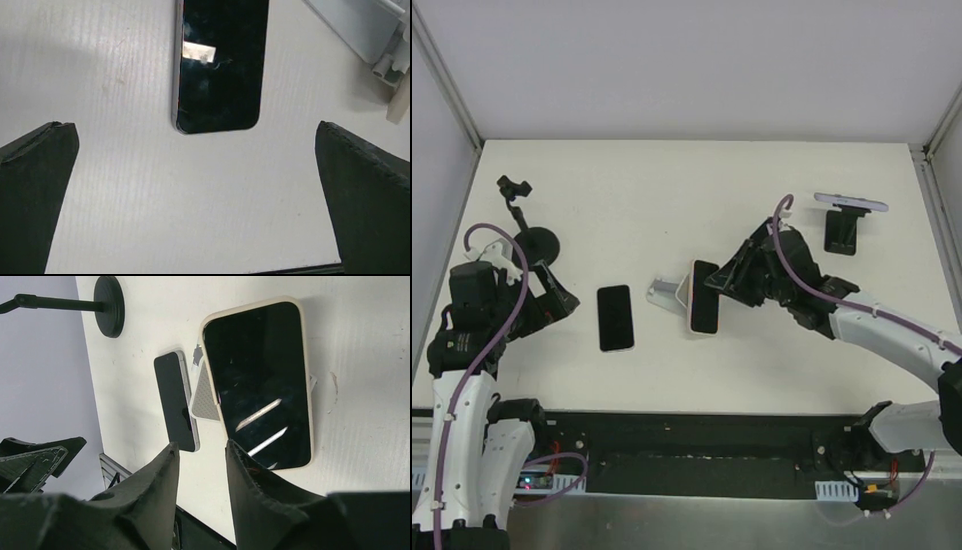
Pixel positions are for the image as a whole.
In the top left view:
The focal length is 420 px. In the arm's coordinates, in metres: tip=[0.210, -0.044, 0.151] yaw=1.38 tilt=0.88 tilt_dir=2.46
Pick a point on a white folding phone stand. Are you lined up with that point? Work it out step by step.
White folding phone stand: at (400, 17)
Going straight down, the gripper lands at: (92, 83)
Gap right in the image ≈ 0.247 m
Gap up in the image ≈ 0.044 m
Image right, in the arm's axes = (cos(yaw), sin(yaw)) = (cos(1.38), sin(1.38)) = (0.190, 0.982)
Image up, in the arm's axes = (-sin(yaw), cos(yaw)) = (-0.982, 0.190)
Move = gap right × image right + gap up × image up = 0.247 × (0.190, 0.982) + 0.044 × (-0.982, 0.190) = (0.004, 0.251) m
New position = tip + move = (0.210, -0.044) + (0.004, 0.251) = (0.214, 0.207) m
Distance to move = √(0.004² + 0.251²) = 0.251 m
Lined up (within 0.02 m)? 0.251 ≥ 0.02, so no
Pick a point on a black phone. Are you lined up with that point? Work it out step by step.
Black phone: at (222, 26)
Going straight down, the gripper lands at: (92, 83)
Gap right in the image ≈ 0.089 m
Gap up in the image ≈ 0.035 m
Image right, in the arm's axes = (cos(yaw), sin(yaw)) = (cos(1.38), sin(1.38)) = (0.190, 0.982)
Image up, in the arm's axes = (-sin(yaw), cos(yaw)) = (-0.982, 0.190)
Move = gap right × image right + gap up × image up = 0.089 × (0.190, 0.982) + 0.035 × (-0.982, 0.190) = (-0.017, 0.094) m
New position = tip + move = (0.210, -0.044) + (-0.017, 0.094) = (0.193, 0.050) m
Distance to move = √((-0.017)² + 0.094²) = 0.096 m
Lined up (within 0.02 m)? 0.096 ≥ 0.02, so no
